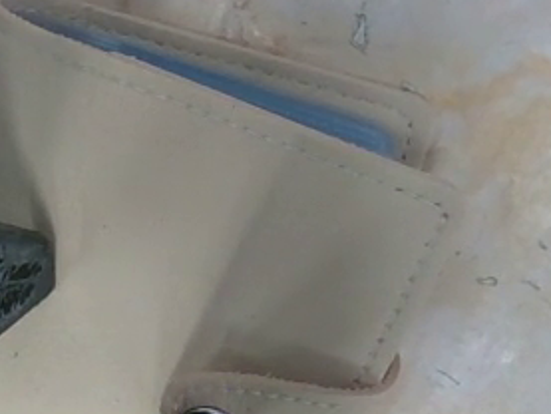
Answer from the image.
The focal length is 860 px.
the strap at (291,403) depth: 142 millimetres
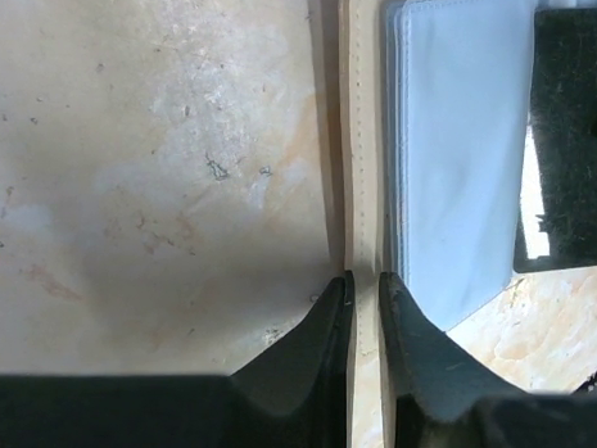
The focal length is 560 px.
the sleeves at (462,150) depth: 149 millimetres
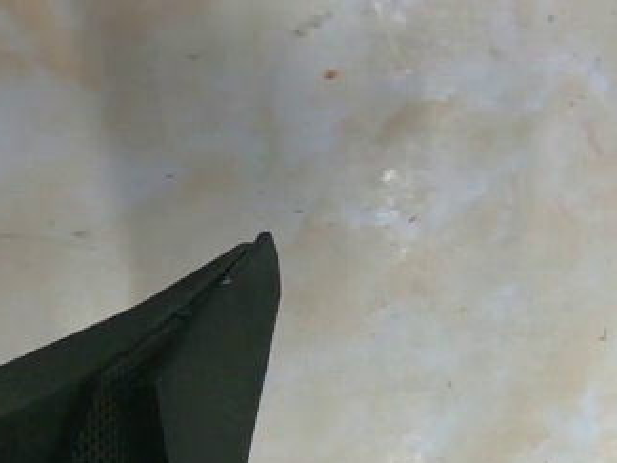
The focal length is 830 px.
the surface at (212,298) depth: 122 millimetres
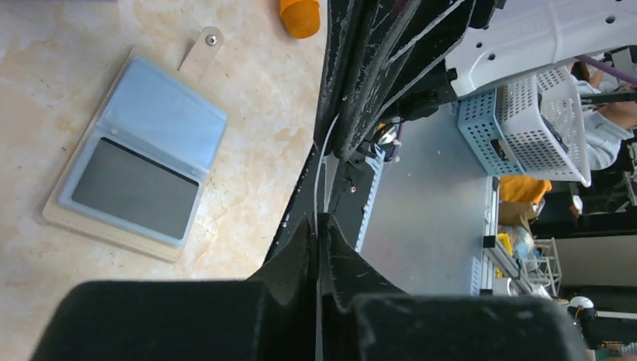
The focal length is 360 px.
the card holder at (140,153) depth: 282 millimetres
